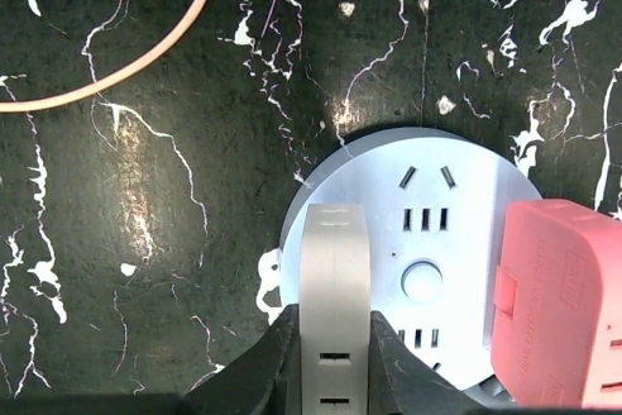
- Is the white power strip at (435,194)'s center x pixel coordinate less than the pink charger at (578,277)'s? Format: JSON
- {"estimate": "yes"}
- Which way in the image should the white power strip at (435,194) be dragged so it ends up nearer the pink charger at (578,277), right or left? Format: JSON
- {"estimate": "right"}
